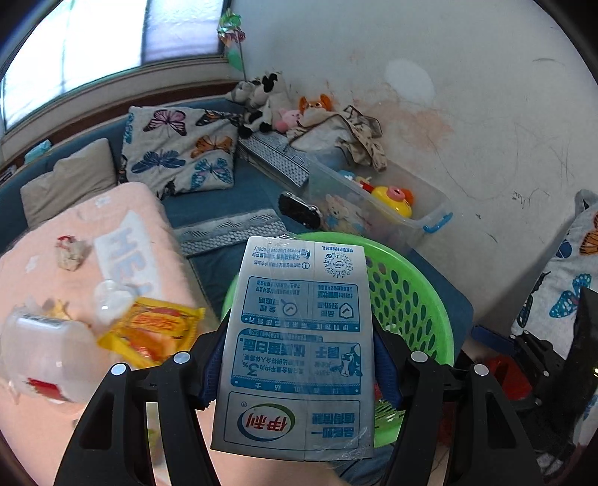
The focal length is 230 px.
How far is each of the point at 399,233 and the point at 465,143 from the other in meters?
0.390

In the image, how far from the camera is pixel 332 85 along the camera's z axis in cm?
80.8

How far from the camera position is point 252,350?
3.33 inches

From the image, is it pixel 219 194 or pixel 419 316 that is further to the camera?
pixel 219 194

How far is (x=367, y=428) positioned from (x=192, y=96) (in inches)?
63.25

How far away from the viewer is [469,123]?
47.3cm

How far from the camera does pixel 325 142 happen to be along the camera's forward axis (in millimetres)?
813

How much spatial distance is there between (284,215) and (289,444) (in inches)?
32.07

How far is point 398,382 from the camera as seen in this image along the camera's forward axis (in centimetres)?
6.6

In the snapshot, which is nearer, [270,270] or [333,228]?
[270,270]

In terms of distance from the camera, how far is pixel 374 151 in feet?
2.374

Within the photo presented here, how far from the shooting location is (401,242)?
60.9cm

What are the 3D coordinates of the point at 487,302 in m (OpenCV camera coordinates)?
(0.696, 0.176, 0.618)

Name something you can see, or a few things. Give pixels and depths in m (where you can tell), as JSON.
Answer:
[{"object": "clear plastic box", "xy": [41, 355]}, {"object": "blue-and-white milk carton", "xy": [299, 348], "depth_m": 0.086}, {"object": "pink bed cover", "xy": [49, 426]}, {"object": "green mesh basket", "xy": [411, 299]}, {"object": "crumpled wad", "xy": [69, 252]}, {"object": "yellow snack bag", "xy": [153, 329], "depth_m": 0.167}]

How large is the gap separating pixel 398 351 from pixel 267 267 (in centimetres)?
6.9

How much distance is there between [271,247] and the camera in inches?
4.50

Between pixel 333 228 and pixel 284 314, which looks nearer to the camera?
pixel 284 314

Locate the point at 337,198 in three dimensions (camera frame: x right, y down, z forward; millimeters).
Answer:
(120, -171, 688)
